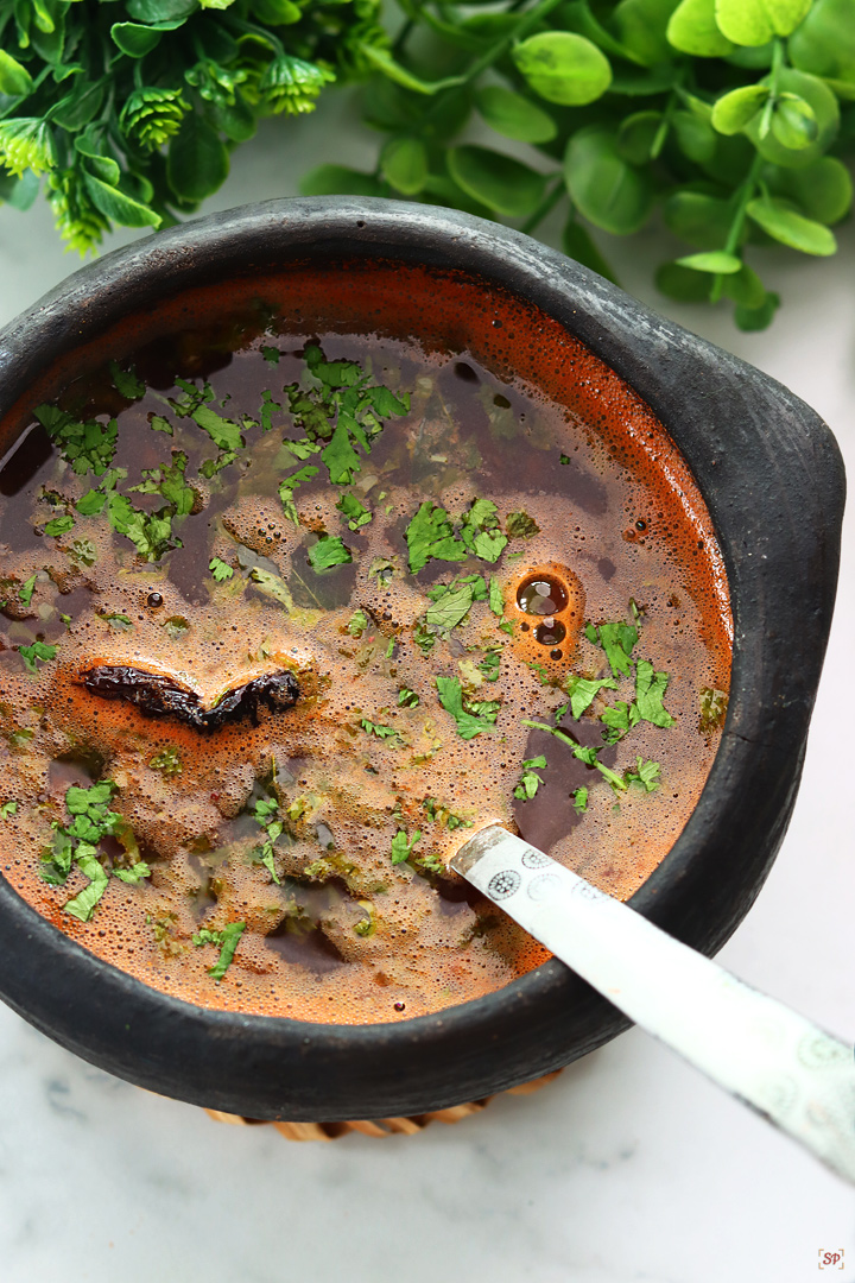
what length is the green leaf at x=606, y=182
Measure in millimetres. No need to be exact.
27
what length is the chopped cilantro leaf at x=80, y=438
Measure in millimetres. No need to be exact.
19
